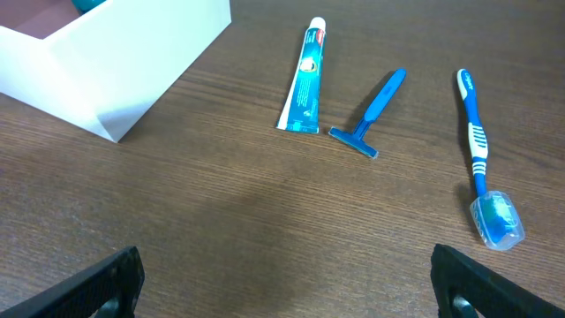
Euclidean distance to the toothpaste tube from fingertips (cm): 16.4
